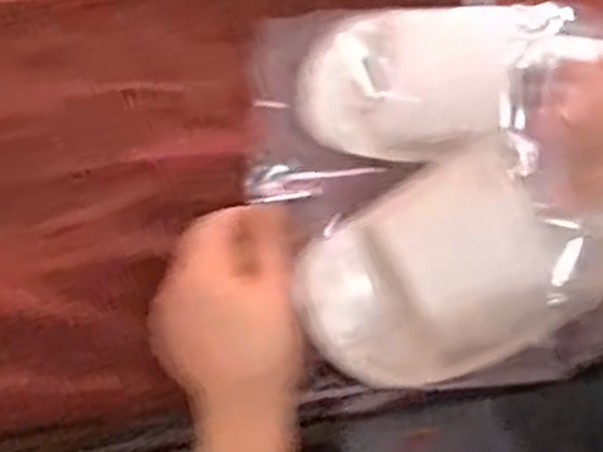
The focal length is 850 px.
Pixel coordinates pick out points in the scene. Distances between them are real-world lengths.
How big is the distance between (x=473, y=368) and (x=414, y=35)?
0.21 meters

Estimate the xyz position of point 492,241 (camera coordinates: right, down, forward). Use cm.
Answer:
(10.9, 0.9, 47.6)

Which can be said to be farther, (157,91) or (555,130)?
(157,91)

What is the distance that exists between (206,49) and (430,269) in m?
0.24

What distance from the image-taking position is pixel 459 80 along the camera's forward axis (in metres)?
0.53

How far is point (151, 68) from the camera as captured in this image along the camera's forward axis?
618 millimetres

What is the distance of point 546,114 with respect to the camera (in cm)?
47.1

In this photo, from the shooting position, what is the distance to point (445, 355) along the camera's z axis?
0.48 metres

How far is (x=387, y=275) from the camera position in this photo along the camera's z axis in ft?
1.61

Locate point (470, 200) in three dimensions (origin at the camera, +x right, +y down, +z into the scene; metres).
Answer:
(0.098, -0.015, 0.481)

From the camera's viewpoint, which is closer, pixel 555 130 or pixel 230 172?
pixel 555 130

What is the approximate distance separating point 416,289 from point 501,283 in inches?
1.90

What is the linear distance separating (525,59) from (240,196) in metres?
0.20

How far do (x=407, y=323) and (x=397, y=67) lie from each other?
0.546ft

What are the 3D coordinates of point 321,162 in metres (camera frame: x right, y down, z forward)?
(0.015, -0.041, 0.547)

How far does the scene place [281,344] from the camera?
485 mm

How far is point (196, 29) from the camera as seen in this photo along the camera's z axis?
618 mm

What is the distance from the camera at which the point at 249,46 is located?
59.8 cm

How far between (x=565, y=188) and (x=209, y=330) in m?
0.21

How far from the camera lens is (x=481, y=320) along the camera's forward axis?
0.48 meters
